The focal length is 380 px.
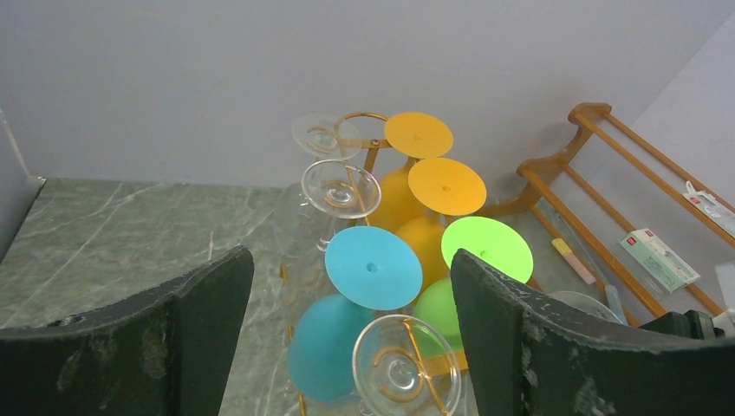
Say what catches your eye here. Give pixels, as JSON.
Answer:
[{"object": "blue glass", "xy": [373, 267]}]

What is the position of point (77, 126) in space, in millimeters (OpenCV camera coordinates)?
(-475, -138, 607)

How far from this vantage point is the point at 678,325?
24.2cm

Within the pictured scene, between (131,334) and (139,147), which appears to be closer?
(131,334)

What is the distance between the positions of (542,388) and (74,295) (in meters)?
0.646

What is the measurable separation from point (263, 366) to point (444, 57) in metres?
0.567

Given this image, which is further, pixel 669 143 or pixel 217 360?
pixel 669 143

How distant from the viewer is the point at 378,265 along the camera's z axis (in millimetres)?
279

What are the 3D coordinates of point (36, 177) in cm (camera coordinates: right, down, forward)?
(-58.3, -5.9, 65.3)

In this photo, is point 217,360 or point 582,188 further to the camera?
point 582,188

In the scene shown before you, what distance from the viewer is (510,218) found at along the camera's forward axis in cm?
88.1

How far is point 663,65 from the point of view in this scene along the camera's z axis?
72.7 centimetres

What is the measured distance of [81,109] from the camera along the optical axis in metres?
0.591

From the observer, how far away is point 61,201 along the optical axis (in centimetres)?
62.6

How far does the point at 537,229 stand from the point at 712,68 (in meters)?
0.434

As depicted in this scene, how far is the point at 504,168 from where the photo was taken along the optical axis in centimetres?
86.8

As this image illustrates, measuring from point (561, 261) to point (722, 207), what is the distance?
301 mm

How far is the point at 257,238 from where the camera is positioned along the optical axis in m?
0.675
